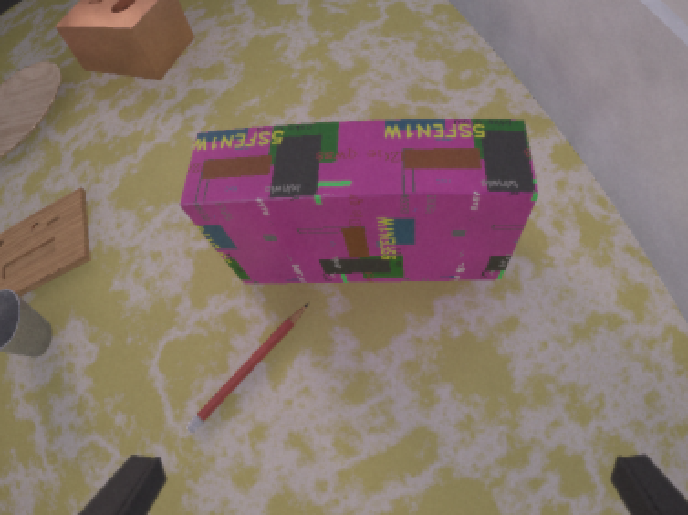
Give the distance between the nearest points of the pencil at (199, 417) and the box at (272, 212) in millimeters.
16

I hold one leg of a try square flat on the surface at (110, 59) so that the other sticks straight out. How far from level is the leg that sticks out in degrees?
0

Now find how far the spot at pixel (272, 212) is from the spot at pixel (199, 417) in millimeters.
154

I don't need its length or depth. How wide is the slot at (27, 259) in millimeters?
17

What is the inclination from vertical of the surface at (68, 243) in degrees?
90

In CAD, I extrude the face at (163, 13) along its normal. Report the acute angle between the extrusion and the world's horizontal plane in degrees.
1

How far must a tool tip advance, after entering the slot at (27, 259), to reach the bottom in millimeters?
5

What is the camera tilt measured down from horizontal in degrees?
64

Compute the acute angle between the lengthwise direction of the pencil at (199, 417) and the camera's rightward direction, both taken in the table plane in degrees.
47

